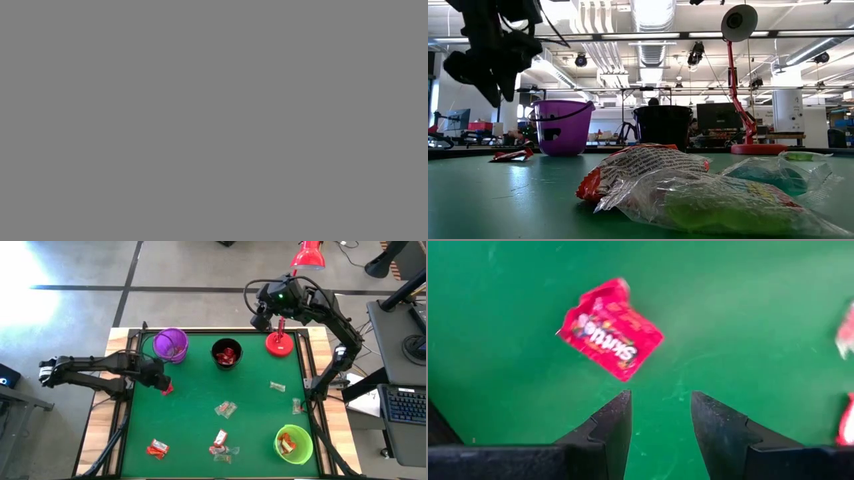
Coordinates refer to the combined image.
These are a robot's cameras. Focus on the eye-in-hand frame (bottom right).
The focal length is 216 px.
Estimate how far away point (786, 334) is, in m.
0.253
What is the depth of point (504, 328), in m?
0.176
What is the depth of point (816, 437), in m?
0.305
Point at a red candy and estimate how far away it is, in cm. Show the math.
Position in the image: (609, 329)
Edges: (579, 298), (647, 356)
Apparent span = √((647 − 579)² + (356 − 298)²) = 89 px
Actual span ≈ 7.8 cm
Depth = focal length × actual span ÷ apparent span = 216 × 7.8 ÷ 89 = 18.9 cm
